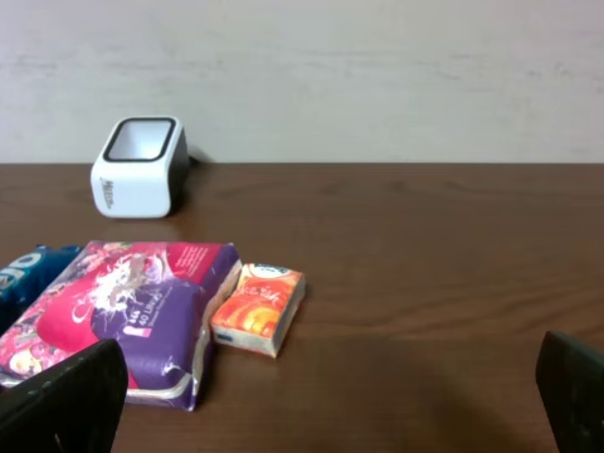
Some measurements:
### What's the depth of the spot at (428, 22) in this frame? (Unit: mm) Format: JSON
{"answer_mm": 493}

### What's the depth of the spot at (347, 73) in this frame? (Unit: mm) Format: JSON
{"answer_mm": 532}

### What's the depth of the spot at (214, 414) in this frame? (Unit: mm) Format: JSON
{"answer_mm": 263}

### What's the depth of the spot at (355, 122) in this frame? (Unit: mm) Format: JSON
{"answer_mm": 566}

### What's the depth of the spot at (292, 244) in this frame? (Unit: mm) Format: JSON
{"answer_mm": 423}

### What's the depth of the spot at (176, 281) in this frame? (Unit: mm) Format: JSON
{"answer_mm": 294}

